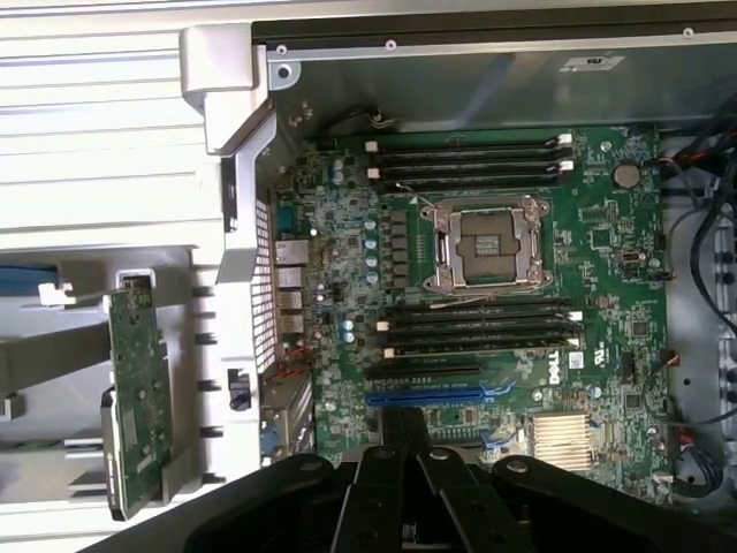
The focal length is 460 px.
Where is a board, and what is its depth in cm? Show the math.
Pixel: (600, 224)
Edge pixels: (305, 325), (665, 313)
Span in the image = sqrt((665 - 305)**2 + (325 - 313)**2) = 360 px
Actual span ~ 28.6 cm
Distance = focal length * actual span / span in the image = 460 * 28.6 / 360 = 36.5 cm
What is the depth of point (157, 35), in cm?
37.2
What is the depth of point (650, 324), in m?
0.36
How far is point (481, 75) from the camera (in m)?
0.25
